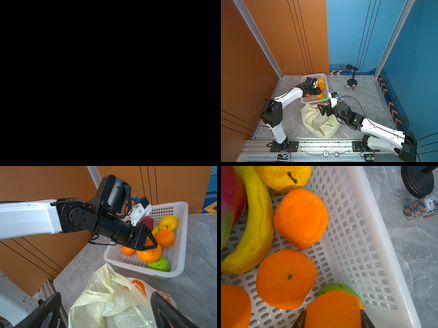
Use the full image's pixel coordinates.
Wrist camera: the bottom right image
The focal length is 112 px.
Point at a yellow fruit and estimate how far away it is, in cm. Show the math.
Pixel: (282, 170)
Endpoints: (258, 174), (310, 174)
Apparent span = 310 - 258 = 52 px
Real span: about 6.5 cm
Depth = focal length * real span / apparent span = 112 * 6.5 / 52 = 14.0 cm
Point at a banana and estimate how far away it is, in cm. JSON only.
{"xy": [255, 224], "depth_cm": 14.2}
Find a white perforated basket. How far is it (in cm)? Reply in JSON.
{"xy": [385, 241], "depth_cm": 11.7}
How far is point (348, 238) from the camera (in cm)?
14.8
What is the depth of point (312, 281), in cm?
14.6
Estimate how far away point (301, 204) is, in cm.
14.3
